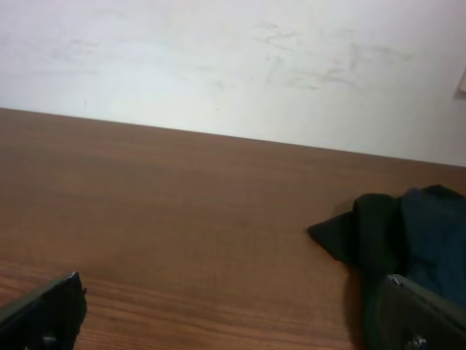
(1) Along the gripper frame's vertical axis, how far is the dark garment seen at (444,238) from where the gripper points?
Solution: Down: 11.4 centimeters.
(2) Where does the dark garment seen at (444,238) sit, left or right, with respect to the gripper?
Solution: right
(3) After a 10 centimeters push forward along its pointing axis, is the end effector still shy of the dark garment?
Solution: Yep.
